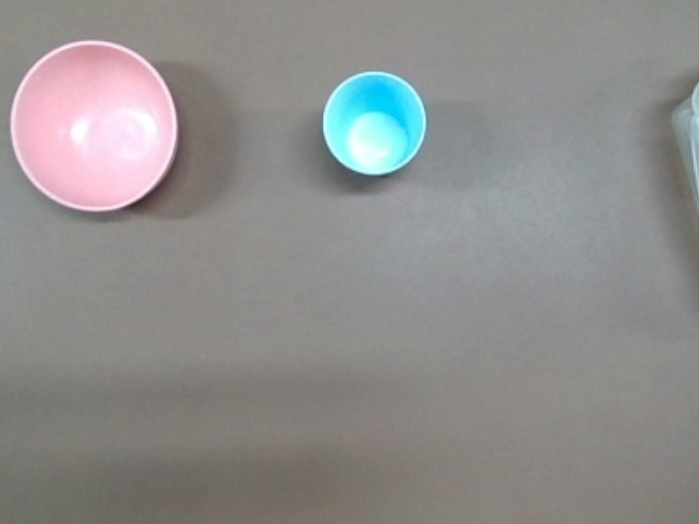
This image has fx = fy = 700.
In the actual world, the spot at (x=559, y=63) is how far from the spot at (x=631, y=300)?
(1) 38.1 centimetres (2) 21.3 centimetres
2
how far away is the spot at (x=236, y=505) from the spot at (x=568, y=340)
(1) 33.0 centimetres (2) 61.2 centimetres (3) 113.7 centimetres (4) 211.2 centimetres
1
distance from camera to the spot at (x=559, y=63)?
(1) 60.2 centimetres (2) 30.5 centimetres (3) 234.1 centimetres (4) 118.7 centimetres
1
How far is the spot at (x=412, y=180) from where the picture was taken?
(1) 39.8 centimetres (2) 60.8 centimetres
2
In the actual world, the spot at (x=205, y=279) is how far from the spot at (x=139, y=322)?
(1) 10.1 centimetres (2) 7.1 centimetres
2
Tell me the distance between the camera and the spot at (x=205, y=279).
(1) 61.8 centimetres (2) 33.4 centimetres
1
